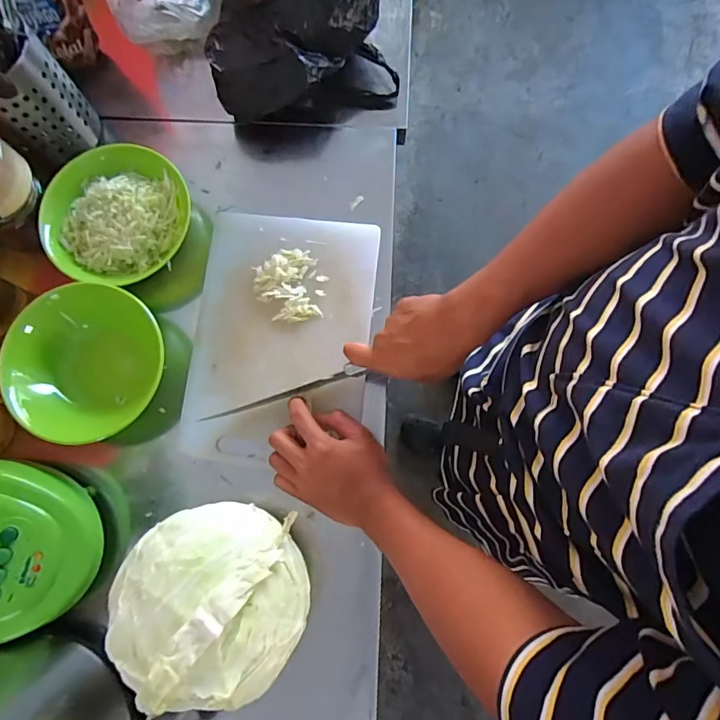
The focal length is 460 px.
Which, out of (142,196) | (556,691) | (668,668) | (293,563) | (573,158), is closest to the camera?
(668,668)

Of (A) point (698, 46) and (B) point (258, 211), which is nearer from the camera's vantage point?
(B) point (258, 211)

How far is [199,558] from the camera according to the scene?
41.4 cm

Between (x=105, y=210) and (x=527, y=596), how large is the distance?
0.570 meters

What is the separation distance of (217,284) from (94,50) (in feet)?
1.193

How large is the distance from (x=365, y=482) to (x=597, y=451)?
10.49 inches

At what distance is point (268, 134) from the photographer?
60.5 centimetres

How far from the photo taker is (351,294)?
1.838ft

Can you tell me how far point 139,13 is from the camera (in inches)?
21.26

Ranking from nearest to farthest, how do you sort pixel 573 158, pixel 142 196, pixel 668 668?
pixel 668 668
pixel 142 196
pixel 573 158

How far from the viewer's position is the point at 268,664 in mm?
409

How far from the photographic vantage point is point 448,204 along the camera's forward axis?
1.413 meters

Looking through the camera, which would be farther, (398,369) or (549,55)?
(549,55)

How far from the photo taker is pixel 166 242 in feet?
1.822

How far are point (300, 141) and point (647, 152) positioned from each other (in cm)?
41.9

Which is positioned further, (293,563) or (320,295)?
(320,295)

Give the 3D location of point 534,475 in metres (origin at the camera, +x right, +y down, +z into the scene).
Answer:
(0.133, 0.087, 0.351)

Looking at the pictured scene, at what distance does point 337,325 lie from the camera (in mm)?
552

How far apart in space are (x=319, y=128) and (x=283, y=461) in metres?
0.433

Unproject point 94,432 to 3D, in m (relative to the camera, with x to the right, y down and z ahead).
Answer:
(-0.284, 0.077, 0.494)

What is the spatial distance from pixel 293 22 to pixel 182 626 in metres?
0.629

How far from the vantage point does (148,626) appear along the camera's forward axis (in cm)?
39.3

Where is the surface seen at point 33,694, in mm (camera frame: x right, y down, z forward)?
(-297, 305, 421)
